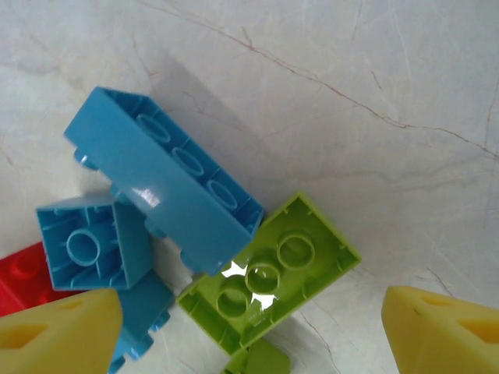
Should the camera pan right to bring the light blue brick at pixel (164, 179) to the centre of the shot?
No.
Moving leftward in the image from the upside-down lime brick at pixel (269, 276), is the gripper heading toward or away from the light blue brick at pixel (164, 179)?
Toward.
